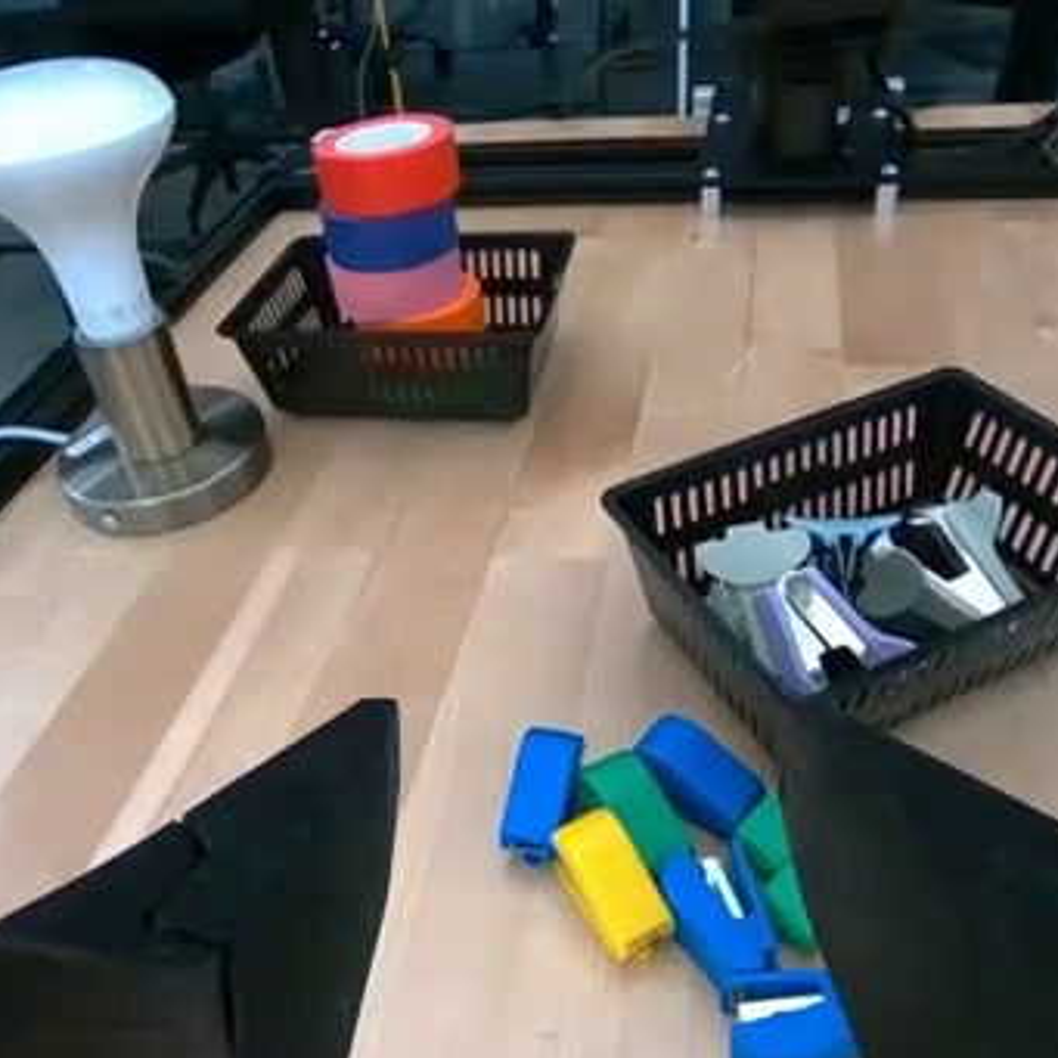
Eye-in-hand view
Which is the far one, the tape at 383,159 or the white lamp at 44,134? the tape
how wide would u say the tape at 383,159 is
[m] about 0.059 m
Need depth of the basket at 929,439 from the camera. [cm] about 39.3 cm
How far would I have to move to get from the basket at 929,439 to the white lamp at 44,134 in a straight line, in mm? about 348 mm
